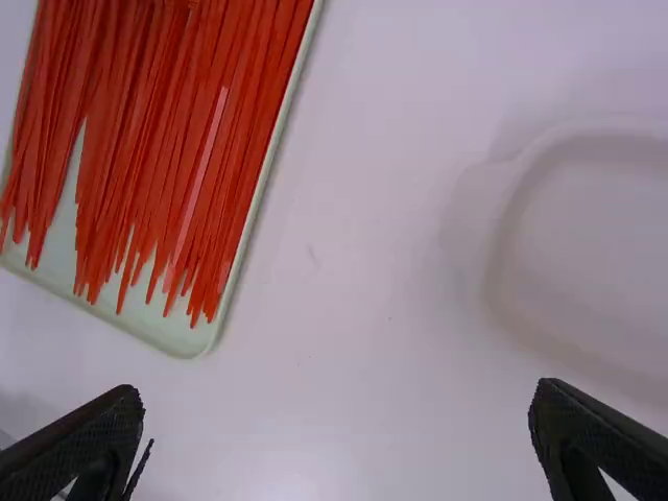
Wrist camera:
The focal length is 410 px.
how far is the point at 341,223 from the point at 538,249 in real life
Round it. approximately 13 cm
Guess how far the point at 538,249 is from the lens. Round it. approximately 26 cm
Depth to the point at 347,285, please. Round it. approximately 30 cm
